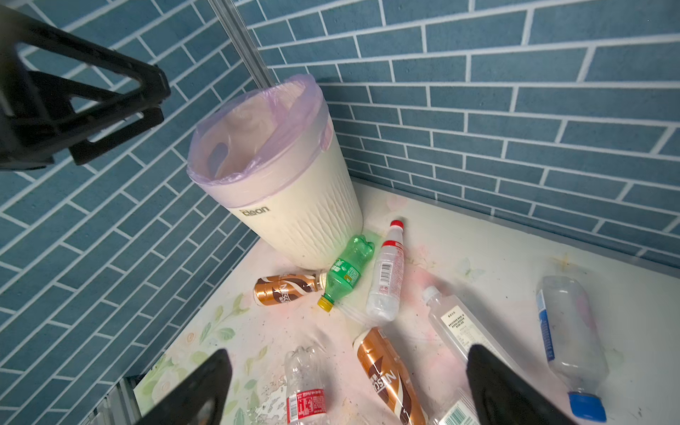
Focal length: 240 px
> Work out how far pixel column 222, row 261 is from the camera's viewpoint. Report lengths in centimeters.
70.1
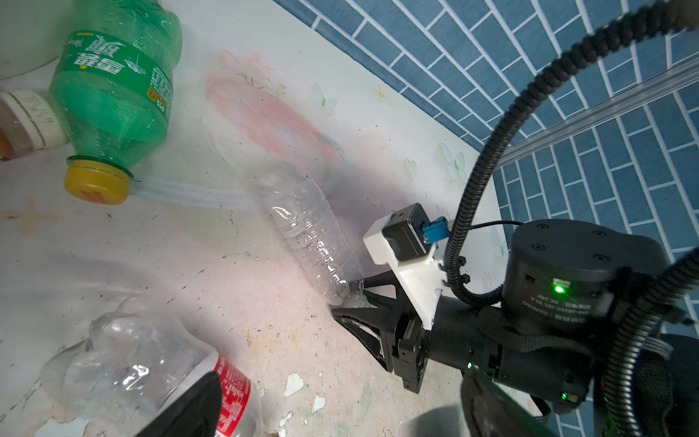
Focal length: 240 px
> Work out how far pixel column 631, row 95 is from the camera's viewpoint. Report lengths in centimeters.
54.6
